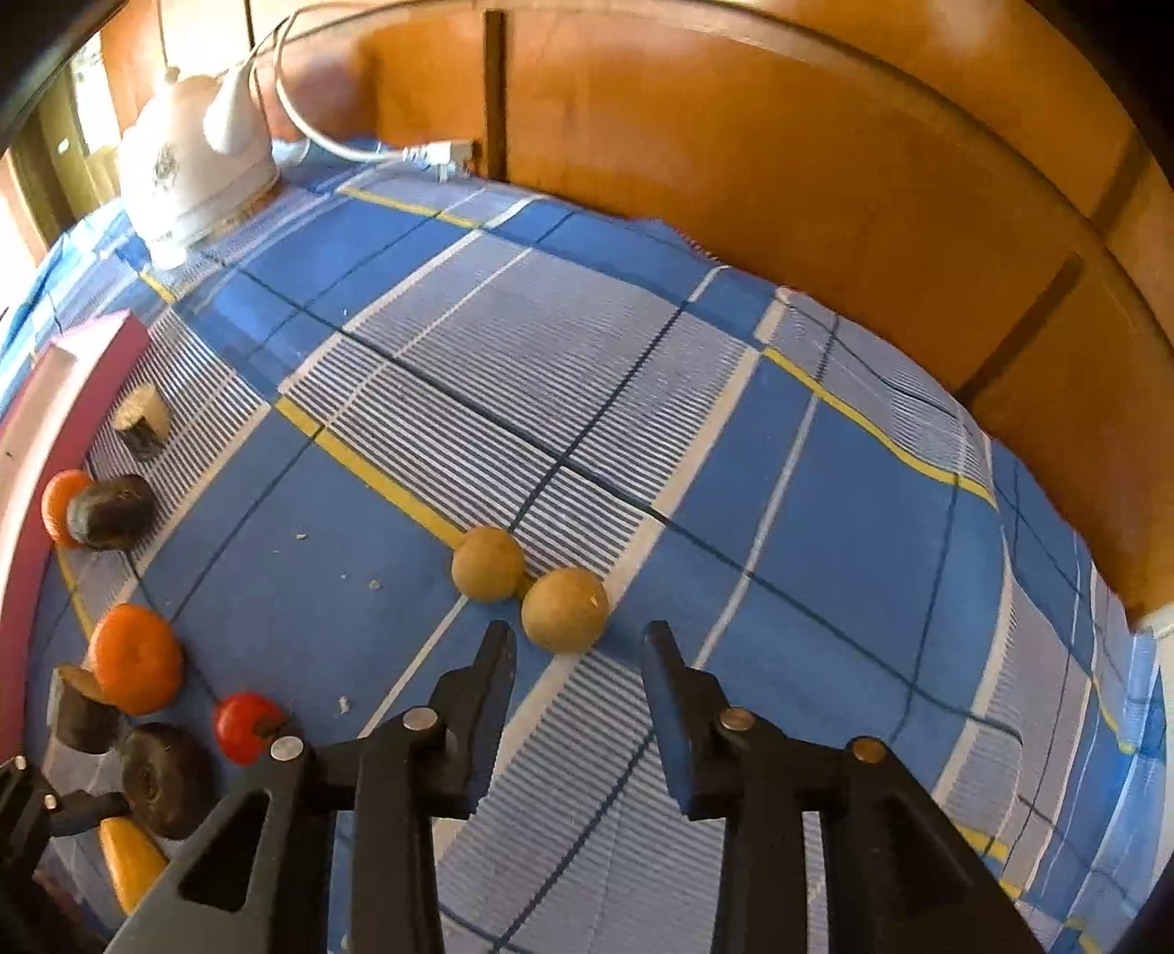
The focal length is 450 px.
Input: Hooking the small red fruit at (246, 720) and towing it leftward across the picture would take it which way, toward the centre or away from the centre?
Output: Away from the centre.
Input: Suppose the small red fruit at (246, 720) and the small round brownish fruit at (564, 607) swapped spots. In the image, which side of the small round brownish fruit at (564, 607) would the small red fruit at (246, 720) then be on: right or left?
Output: Right.
